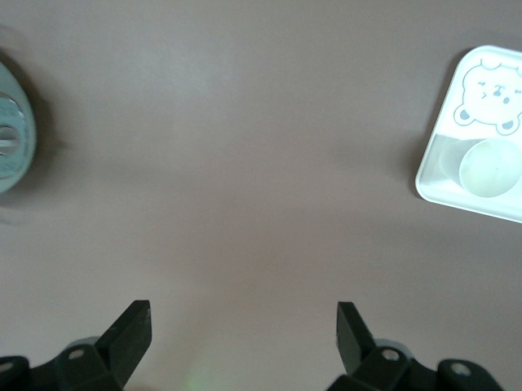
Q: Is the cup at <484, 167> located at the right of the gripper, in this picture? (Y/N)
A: Y
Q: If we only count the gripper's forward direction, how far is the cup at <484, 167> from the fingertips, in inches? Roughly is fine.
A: Roughly 10 in
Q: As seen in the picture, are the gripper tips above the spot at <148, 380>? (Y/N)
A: Y
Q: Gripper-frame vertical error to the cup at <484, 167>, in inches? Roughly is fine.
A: 3 in up
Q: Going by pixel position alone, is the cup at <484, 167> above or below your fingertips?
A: Above
